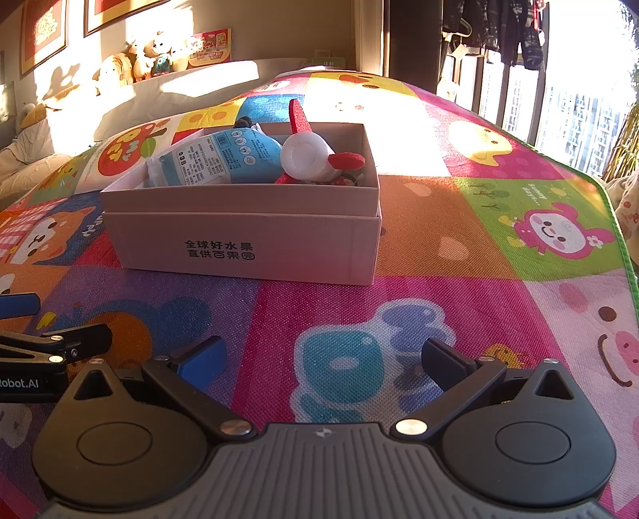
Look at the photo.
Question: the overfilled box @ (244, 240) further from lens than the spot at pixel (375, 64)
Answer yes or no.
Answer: No

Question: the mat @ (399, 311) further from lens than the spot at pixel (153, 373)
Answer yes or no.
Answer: Yes

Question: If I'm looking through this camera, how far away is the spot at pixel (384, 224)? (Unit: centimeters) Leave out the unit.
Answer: 26.0

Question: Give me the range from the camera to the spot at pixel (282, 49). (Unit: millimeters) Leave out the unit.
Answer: 1208

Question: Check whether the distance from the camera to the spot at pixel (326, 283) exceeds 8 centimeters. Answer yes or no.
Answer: Yes

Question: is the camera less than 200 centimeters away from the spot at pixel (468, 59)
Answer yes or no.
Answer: No

